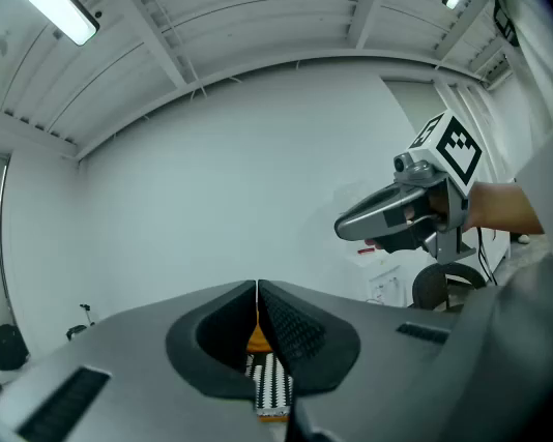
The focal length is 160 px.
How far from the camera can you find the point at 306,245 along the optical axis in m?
1.313

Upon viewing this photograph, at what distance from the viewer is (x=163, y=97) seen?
116.5cm

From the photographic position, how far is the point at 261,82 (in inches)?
55.15

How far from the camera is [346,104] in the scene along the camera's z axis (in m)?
1.396

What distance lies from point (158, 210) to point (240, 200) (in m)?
0.865

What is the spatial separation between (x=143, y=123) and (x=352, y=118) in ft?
8.273

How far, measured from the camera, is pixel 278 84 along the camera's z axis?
140.1 cm

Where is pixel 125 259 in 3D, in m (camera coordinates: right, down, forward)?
(-1.640, 0.472, 1.275)

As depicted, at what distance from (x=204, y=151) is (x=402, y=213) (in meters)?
1.622

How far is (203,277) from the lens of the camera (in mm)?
1290

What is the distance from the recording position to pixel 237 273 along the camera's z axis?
1.295 meters

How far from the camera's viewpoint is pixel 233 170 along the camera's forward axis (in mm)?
1346

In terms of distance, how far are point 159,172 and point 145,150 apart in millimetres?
422

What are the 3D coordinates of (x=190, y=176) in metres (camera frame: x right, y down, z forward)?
(-0.834, -0.426, 1.338)
